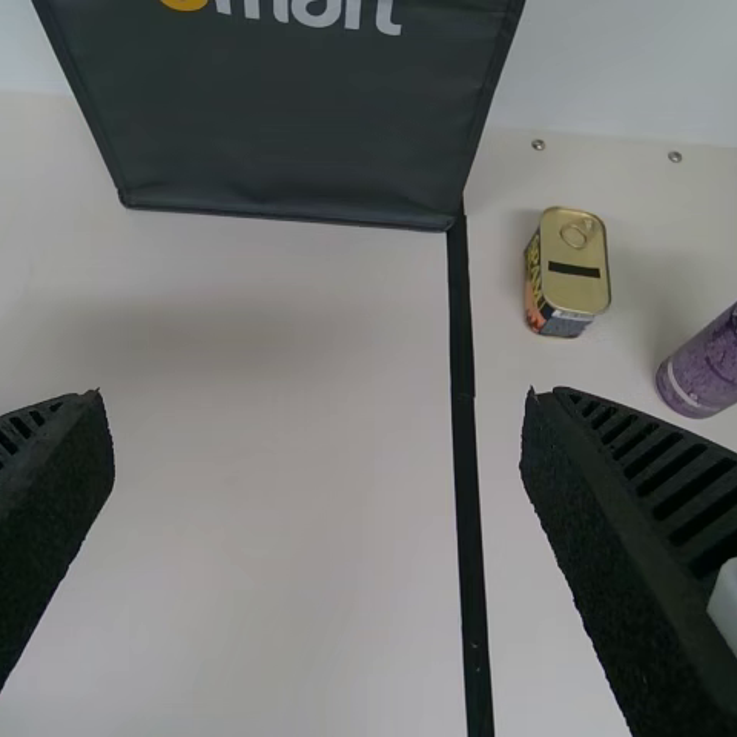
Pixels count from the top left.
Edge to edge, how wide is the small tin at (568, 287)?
~0.063 metres
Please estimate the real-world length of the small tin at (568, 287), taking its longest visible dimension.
~0.108 metres
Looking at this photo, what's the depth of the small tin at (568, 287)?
~0.473 metres
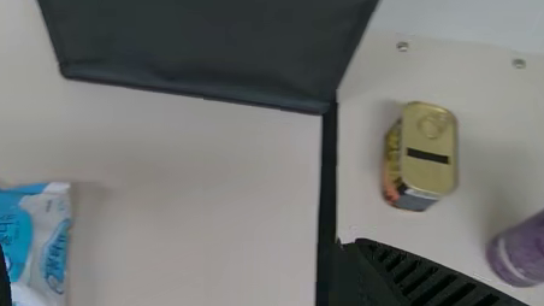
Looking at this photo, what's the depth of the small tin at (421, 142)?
~0.458 metres
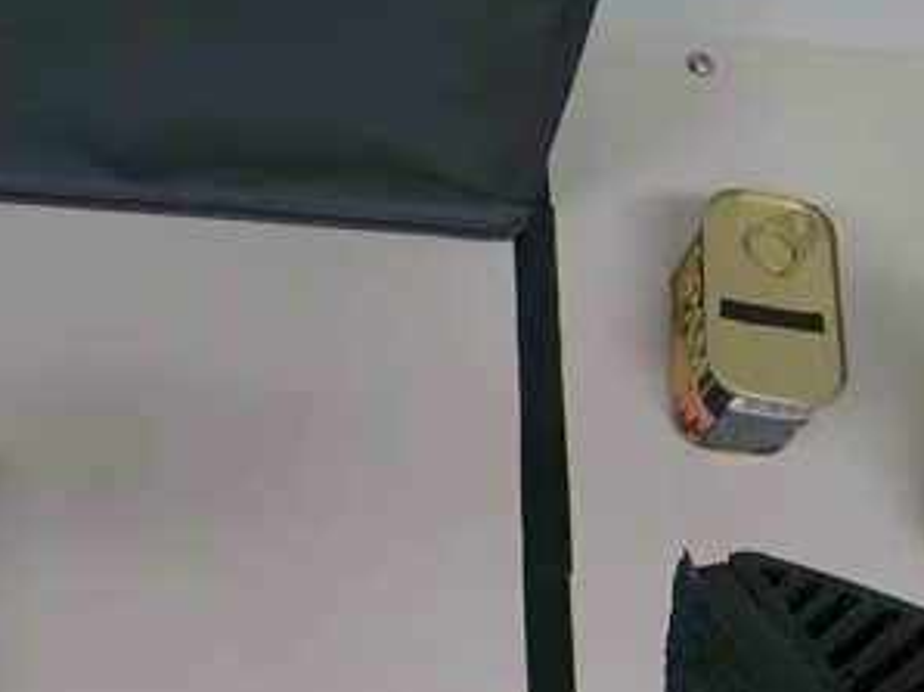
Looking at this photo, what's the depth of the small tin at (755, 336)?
~0.476 metres
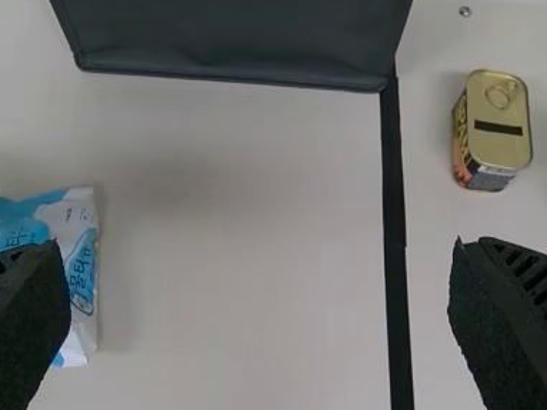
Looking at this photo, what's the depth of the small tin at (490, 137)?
~0.476 metres
